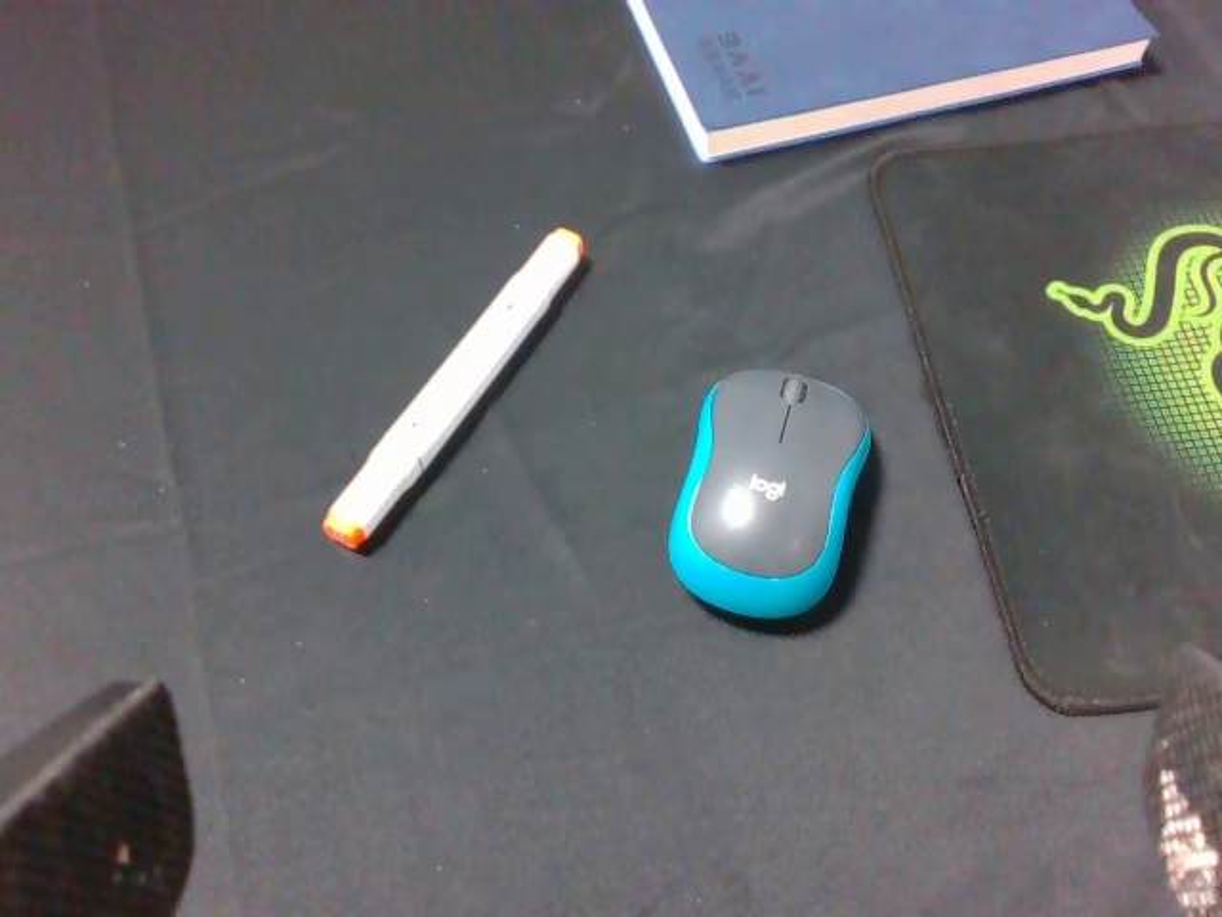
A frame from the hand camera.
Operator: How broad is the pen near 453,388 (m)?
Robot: Approximately 0.019 m.
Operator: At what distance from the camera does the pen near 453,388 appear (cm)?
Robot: Approximately 41.4 cm.
